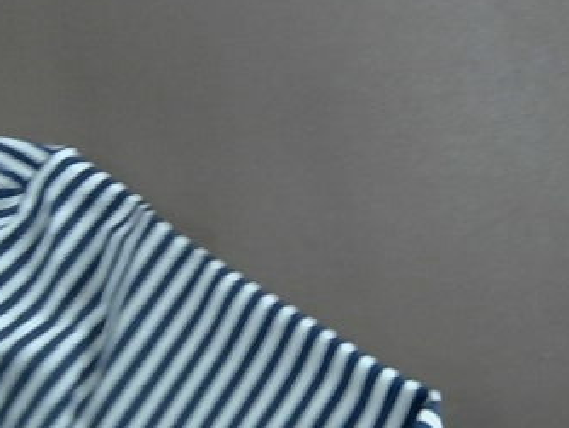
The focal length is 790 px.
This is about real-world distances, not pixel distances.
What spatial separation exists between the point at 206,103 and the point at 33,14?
7.3cm

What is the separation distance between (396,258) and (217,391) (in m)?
0.06

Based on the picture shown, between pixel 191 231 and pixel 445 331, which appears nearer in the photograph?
pixel 445 331

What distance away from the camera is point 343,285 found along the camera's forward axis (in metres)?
0.21

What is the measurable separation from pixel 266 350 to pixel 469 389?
52 millimetres

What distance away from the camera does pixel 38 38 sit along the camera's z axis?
10.25 inches

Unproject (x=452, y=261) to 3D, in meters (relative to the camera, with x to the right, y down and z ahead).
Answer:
(0.044, 0.013, 0.206)

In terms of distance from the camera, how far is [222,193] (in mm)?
227

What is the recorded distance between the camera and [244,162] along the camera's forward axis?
0.23m

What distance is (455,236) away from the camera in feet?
0.69

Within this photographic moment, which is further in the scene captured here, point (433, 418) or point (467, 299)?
point (467, 299)

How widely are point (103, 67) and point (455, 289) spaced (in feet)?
0.43

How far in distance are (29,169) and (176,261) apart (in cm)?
5.8

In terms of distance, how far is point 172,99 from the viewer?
0.24 m

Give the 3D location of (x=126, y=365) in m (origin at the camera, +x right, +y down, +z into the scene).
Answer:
(-0.041, 0.040, 0.208)

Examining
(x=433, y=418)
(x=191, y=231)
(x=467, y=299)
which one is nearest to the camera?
(x=433, y=418)

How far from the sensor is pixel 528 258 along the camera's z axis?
203 mm

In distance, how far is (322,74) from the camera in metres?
0.23

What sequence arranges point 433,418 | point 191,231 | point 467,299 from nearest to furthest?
point 433,418, point 467,299, point 191,231

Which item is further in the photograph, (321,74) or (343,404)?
(321,74)

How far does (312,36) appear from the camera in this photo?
0.783ft

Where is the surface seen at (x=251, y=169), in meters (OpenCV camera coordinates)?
(-0.010, -0.013, 0.228)
